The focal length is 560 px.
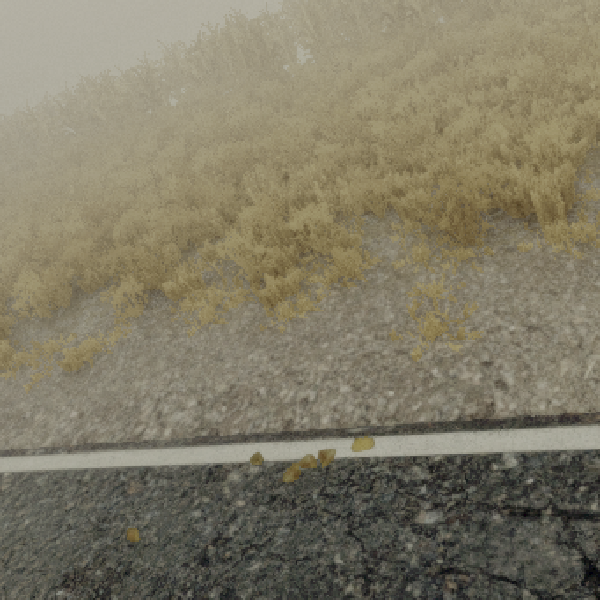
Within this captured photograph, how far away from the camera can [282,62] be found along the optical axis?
13425 millimetres

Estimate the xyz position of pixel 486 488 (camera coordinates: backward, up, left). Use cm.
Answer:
(-346, -100, -103)

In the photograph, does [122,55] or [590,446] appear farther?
[122,55]

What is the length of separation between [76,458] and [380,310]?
3010mm

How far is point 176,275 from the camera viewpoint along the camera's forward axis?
732 centimetres

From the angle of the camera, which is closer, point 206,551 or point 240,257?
point 206,551

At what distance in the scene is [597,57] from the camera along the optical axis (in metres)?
6.62

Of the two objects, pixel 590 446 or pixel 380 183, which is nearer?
pixel 590 446

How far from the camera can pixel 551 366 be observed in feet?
13.3

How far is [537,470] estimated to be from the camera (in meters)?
3.42

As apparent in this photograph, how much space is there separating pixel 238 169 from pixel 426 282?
5001mm

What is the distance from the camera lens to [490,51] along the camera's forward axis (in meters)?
8.16

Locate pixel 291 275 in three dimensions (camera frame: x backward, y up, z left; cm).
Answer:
(-587, 30, 11)

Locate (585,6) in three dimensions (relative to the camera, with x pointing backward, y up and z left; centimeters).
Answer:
(-881, 483, -465)

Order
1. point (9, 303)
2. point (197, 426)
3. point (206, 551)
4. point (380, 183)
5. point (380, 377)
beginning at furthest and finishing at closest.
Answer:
point (9, 303) → point (380, 183) → point (197, 426) → point (380, 377) → point (206, 551)

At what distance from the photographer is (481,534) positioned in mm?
3276

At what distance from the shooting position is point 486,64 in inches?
327

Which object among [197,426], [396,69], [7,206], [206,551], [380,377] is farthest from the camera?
[7,206]

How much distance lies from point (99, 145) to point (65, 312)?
28.2 feet

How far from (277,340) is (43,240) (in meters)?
6.23

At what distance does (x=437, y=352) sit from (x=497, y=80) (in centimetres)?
517

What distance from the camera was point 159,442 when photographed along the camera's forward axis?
5.00 meters

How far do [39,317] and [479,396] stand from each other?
260 inches
